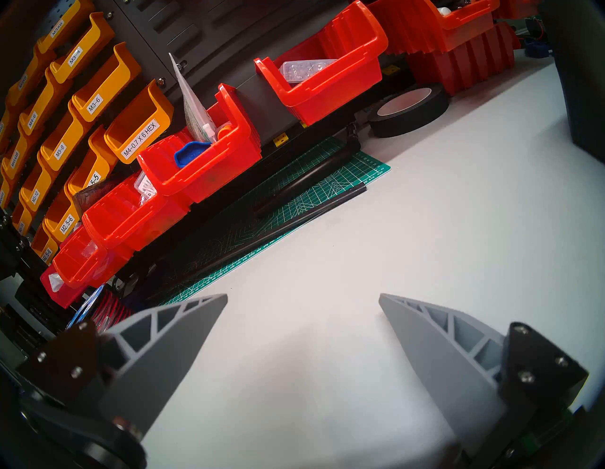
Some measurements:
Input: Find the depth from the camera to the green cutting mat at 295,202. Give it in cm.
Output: 30.4cm
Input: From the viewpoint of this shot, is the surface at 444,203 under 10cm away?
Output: No
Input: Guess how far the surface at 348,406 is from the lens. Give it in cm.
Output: 10.3cm
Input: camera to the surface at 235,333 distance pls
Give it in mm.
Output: 187mm
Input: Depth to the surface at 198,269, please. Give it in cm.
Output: 29.7cm
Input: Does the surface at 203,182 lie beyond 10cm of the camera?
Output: Yes
